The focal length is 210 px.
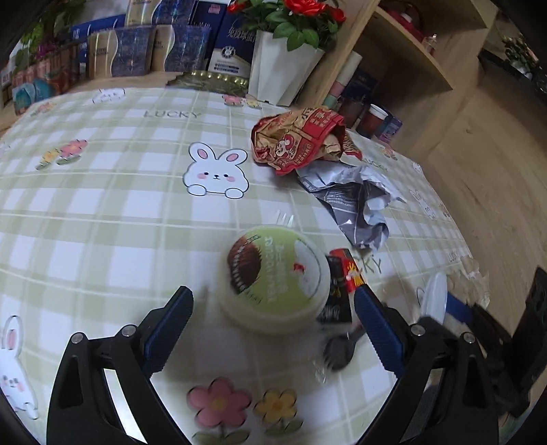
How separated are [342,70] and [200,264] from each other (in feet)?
1.82

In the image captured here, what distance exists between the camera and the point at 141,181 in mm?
177

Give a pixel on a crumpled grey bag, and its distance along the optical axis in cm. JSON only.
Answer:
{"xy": [356, 199], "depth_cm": 22.1}

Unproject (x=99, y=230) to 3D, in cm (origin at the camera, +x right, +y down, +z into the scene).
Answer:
(-14.5, 0.3, 13.4)

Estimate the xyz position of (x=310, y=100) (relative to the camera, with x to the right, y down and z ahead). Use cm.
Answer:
(10.0, -33.4, 47.5)

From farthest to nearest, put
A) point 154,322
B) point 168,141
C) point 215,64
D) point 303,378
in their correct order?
1. point 215,64
2. point 168,141
3. point 303,378
4. point 154,322

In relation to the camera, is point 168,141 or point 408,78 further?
point 408,78

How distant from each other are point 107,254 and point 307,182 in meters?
0.22

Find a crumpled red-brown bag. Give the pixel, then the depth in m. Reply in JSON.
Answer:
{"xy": [297, 137], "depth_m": 0.188}

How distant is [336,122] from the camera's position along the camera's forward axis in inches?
6.52

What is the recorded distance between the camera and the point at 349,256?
0.664ft

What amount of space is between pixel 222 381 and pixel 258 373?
2.6cm

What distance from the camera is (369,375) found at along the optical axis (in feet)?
0.46

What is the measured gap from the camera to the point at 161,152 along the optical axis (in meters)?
0.21

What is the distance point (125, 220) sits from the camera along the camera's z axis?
0.489 ft

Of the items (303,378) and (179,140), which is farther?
(179,140)

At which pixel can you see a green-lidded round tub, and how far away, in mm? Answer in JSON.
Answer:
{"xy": [277, 277], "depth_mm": 142}

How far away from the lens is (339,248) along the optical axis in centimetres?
20.5

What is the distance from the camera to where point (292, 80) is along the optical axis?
42.0cm

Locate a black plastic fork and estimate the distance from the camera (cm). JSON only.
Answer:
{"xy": [338, 349], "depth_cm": 14.4}

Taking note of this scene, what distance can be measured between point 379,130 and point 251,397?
2.750 feet
